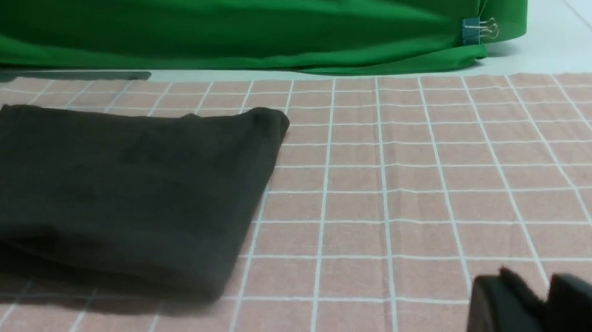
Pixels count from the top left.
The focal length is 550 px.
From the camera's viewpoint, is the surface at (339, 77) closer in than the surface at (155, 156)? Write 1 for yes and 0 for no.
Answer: 0
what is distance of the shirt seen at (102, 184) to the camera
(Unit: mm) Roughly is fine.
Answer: ~418 mm
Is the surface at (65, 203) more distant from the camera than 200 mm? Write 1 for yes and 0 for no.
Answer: 1
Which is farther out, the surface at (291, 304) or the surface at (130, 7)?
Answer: the surface at (130, 7)
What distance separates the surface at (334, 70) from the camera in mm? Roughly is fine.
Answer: ~658 mm
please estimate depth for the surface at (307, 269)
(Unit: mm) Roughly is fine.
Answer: ~366 mm
